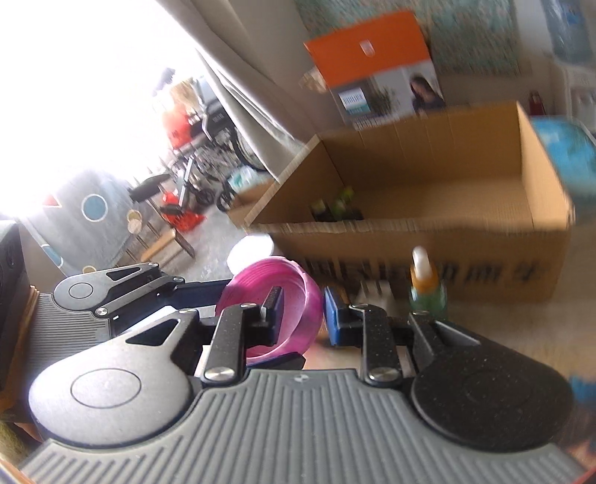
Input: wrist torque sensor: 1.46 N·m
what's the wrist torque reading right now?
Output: 1.46 N·m
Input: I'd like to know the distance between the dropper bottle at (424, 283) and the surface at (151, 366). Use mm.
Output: About 198 mm, straight-line.
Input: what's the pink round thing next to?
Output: it's between the gripper's jaws, in front of the big brown box.
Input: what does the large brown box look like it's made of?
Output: it looks like it's made of cardboard.
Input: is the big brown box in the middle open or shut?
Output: open at the top
